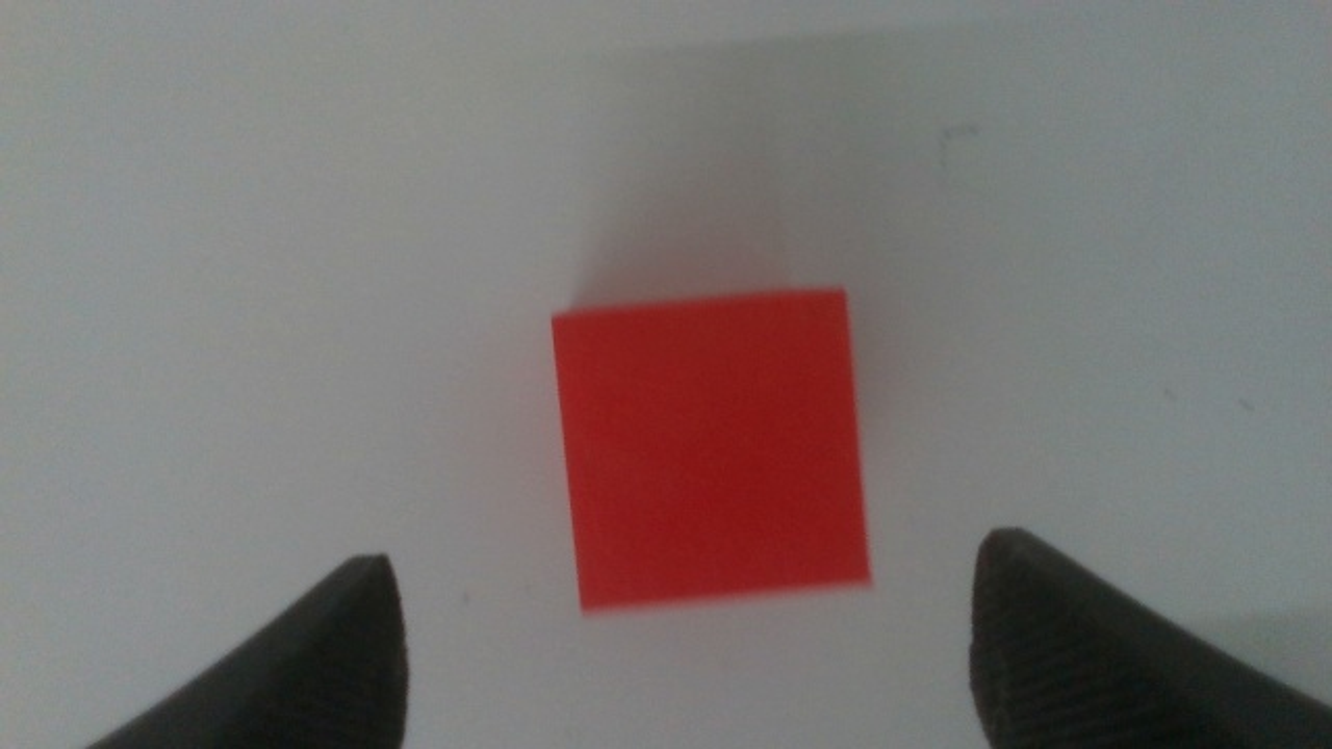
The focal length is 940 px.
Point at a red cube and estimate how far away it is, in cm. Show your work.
Pixel: (704, 381)
Edge pixels: (698, 301), (725, 593)
Size in the image = sqrt((725 - 698)^2 + (593 - 301)^2) = 293 px
Actual size: about 5.0 cm
Depth = focal length * actual size / size in the image = 940 * 5.0 / 293 = 16.0 cm
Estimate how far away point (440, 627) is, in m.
0.211
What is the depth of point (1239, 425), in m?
0.216
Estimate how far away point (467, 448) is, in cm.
21.0
